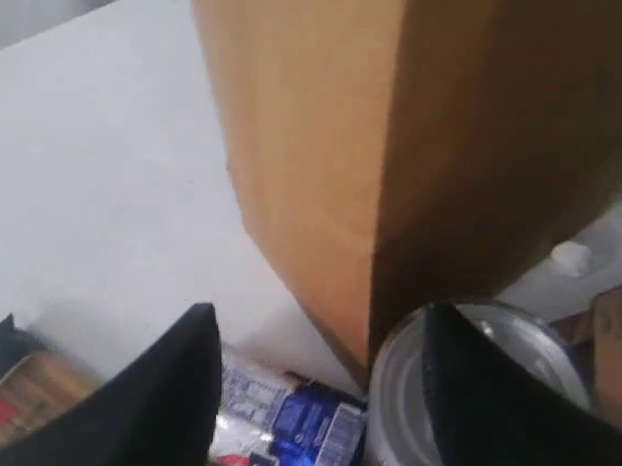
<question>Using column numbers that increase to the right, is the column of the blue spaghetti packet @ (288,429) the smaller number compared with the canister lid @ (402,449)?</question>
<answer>yes</answer>
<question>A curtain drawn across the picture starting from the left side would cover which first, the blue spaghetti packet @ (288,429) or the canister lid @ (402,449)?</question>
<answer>the blue spaghetti packet</answer>
